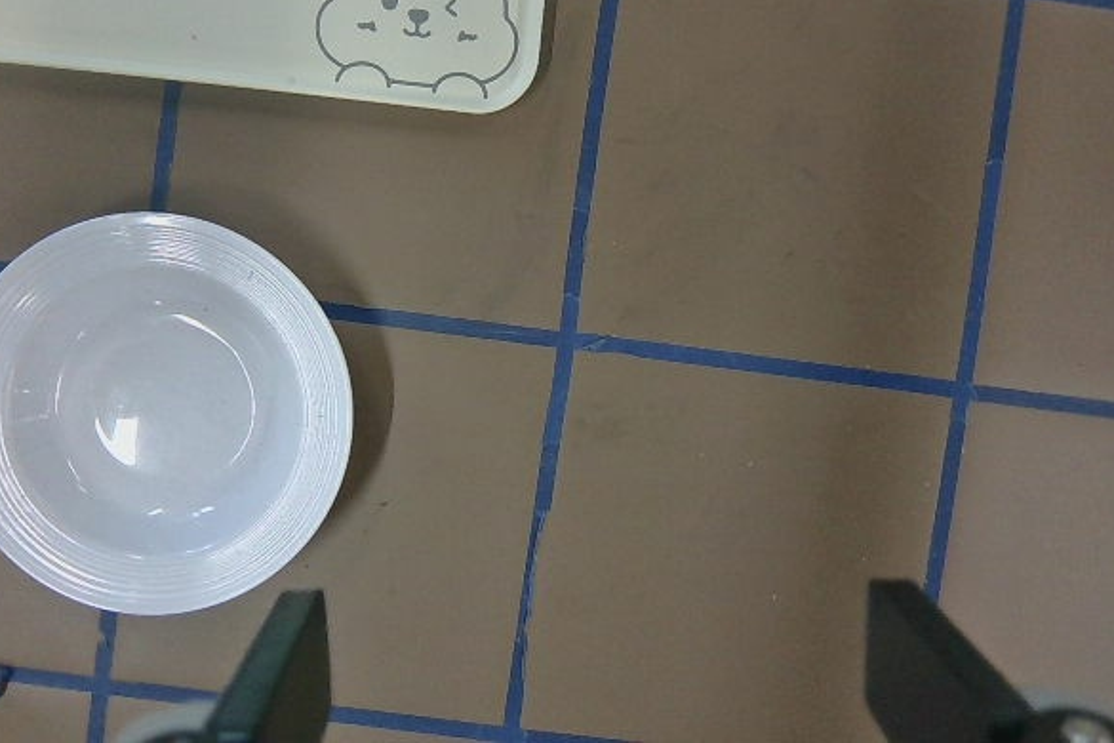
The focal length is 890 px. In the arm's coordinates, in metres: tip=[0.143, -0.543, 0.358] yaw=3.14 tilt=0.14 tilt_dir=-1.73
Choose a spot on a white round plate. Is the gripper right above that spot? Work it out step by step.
White round plate: at (151, 399)
Going straight down, the gripper lands at: (536, 401)
Error right in the image ≈ -0.221 m
Error up in the image ≈ 0.009 m
Image right, in the arm's axes = (cos(yaw), sin(yaw)) = (cos(3.14), sin(3.14)) = (-1.000, 0.002)
Image up, in the arm's axes = (-sin(yaw), cos(yaw)) = (-0.002, -1.000)
Move = error right × image right + error up × image up = -0.221 × (-1.000, 0.002) + 0.009 × (-0.002, -1.000) = (0.221, -0.009) m
Goal = tip + move = (0.143, -0.543) + (0.221, -0.009) = (0.364, -0.552) m
Length of the move = √(0.221² + (-0.009)²) = 0.221 m
Lined up (within 0.02 m)? 0.221 ≥ 0.02, so no
